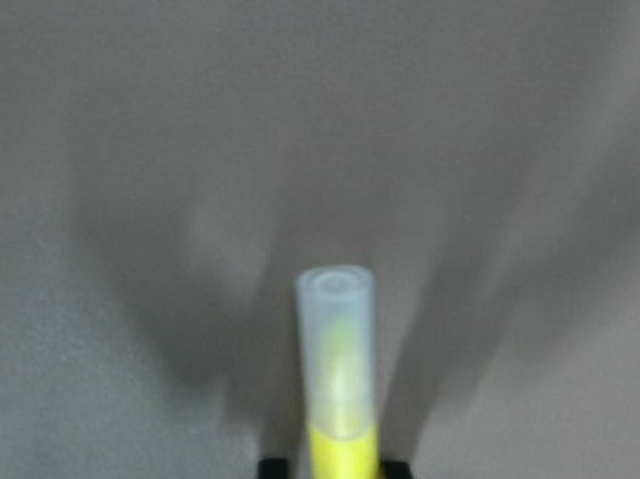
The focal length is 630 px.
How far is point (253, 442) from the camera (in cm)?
15.7
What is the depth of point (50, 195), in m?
0.13
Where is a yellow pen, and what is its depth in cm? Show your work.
Pixel: (335, 294)
Endpoints: (303, 376), (372, 374)
Apparent size = √((372 - 303)² + (376 - 374)²) = 69 px
Real size ≈ 1.6 cm
Depth = focal length · real size / apparent size = 630 · 1.6 / 69 = 14.6 cm
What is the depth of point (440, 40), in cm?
13.2
